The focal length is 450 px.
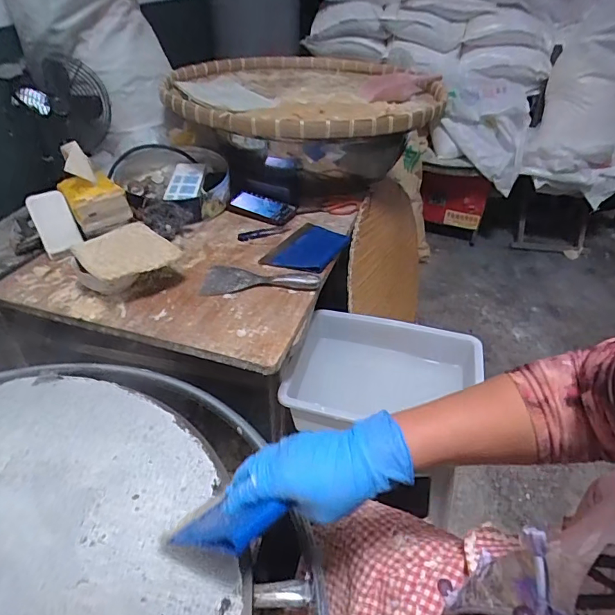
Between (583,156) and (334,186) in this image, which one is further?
(583,156)

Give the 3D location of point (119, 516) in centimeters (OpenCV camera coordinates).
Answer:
(-19.9, 22.1, 47.8)

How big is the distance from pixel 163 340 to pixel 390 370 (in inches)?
20.64

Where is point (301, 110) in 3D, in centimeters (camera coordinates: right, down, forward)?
(-1.6, -52.6, 120.5)

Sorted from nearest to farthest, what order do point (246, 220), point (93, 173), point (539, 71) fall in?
point (93, 173) → point (246, 220) → point (539, 71)

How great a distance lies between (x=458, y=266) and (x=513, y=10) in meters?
0.934

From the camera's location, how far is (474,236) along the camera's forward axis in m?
2.066

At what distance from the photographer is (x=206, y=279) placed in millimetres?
860

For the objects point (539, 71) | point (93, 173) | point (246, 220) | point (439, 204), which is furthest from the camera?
point (439, 204)

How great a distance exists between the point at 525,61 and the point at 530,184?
445 mm

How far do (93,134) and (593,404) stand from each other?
4.170ft

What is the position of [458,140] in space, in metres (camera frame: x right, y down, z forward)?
(0.589, -0.649, 1.760)

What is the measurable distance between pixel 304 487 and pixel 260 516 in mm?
46

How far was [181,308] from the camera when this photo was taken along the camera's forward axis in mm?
794

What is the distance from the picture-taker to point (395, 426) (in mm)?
377

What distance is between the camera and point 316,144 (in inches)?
42.38

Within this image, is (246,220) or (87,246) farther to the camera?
(246,220)

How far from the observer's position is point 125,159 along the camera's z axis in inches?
46.37

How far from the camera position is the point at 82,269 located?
2.514 feet

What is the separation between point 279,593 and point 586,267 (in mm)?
1888

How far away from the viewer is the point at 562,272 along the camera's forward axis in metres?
1.835

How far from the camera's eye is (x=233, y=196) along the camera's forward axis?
1.123 metres

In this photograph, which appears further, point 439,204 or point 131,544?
point 439,204
